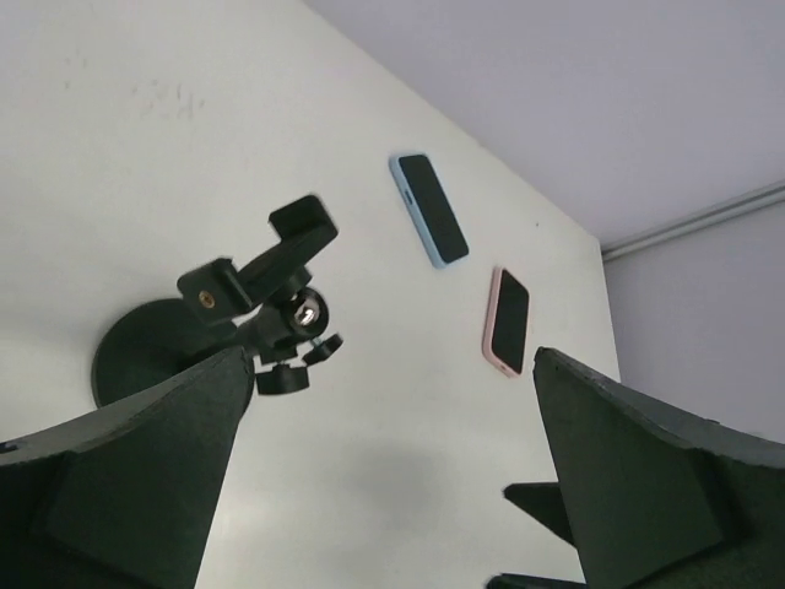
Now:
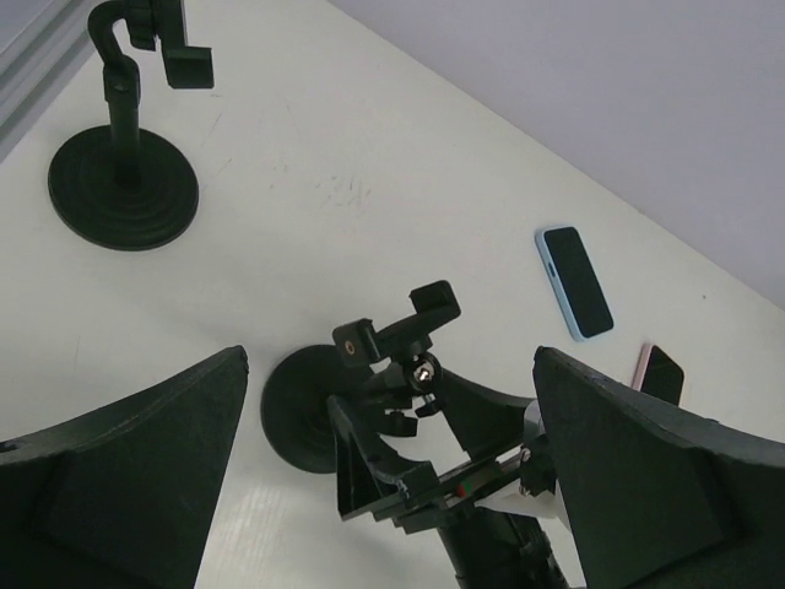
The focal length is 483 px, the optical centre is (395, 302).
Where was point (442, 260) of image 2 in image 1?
[297, 185]
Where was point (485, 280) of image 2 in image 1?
[344, 207]
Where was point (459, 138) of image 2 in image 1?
[301, 51]
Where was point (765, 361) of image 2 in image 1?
[585, 279]
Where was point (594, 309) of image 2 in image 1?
[451, 236]
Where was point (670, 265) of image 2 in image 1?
[509, 195]
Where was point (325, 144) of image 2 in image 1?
[137, 39]
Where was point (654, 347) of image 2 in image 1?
[504, 271]
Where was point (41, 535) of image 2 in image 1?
on the gripper
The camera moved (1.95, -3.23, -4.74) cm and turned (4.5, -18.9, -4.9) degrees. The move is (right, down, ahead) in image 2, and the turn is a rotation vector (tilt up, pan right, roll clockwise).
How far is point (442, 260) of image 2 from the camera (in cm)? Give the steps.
Same point in image 1: (297, 185)
Lens distortion: small
With the camera's turn undone = (297, 185) rotated by (-4.5, 18.9, 4.9) degrees = (467, 225)
Shift in y = 225 - 260 = -35 px
Pixels from centre = 225 - 302 = -77 px
Depth = (focal length * move down - pixels from centre * move ahead) / shift = (483 * (-3.23) - (-77) * (-4.74)) / (-35) = (-1560.09 - 364.98) / (-35) = -1925.07 / (-35) = 55.0 cm
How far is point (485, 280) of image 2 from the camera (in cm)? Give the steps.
Same point in image 1: (344, 207)
Lens distortion: small
With the camera's turn undone = (344, 207) rotated by (-4.5, 18.9, 4.9) degrees = (512, 247)
Shift in y = 247 - 280 = -33 px
Pixels from centre = 247 - 302 = -55 px
Depth = (focal length * move down - pixels from centre * move ahead) / shift = (483 * (-3.23) - (-55) * (-4.74)) / (-33) = (-1560.09 - 260.7) / (-33) = -1820.79 / (-33) = 55.2 cm
